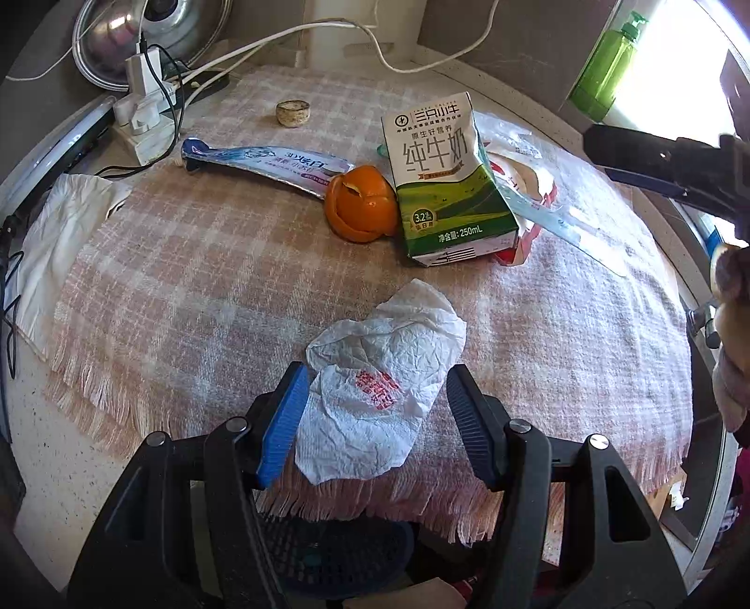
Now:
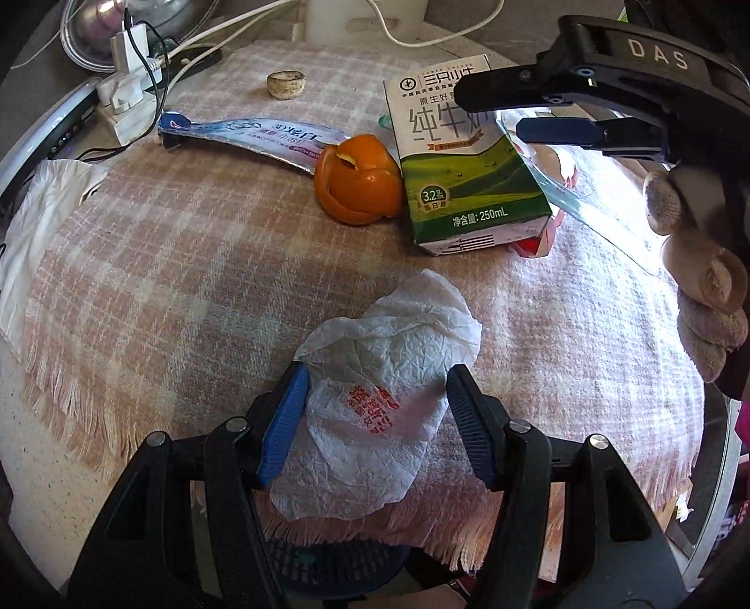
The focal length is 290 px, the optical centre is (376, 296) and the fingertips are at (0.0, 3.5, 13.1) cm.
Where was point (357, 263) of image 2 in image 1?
[362, 273]
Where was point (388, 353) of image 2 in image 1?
[388, 345]
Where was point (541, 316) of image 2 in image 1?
[520, 315]
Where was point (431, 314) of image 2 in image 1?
[421, 314]
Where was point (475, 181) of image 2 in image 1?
[457, 204]
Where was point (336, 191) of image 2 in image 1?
[343, 214]
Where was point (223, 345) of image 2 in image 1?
[251, 341]
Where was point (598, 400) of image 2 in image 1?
[575, 388]
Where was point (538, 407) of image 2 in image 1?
[518, 391]
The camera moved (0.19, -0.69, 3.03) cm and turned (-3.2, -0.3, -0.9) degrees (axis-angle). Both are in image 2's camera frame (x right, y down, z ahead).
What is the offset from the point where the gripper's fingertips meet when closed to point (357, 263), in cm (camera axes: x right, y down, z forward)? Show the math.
Match in image 1: (362, 273)
Lens distortion: small
Without the rotation = (362, 273) rotated by (3.2, 0.3, 0.9) degrees = (364, 256)
Disparity in x = 364 − 357 = 7 px, too small to triangulate
Estimated depth ≈ 14.8 cm
Right of the camera = (x − centre x) × depth ÷ focal length = (357 − 376) × 14.8 ÷ 290 = -1.0 cm
Down from the camera = (y − centre y) × depth ÷ focal length = (263 − 296) × 14.8 ÷ 290 = -1.7 cm
From the fingertips = (right, down, depth) − fingertips = (-1.0, -1.7, 14.8) − (0.0, 3.5, 13.1) = (-1.0, -5.2, 1.7) cm
Between the fingers? no
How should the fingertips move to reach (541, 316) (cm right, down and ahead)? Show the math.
Match in image 1: (520, 315)
Lens distortion: too large to triangulate
Estimated depth ≈ 15.0 cm
Right of the camera ≈ 9.7 cm
Down from the camera ≈ 1.2 cm
From the fingertips = (right, down, depth) − fingertips = (9.7, 1.2, 15.0) − (0.0, 3.5, 13.1) = (9.7, -2.3, 1.9) cm
Between the fingers? no
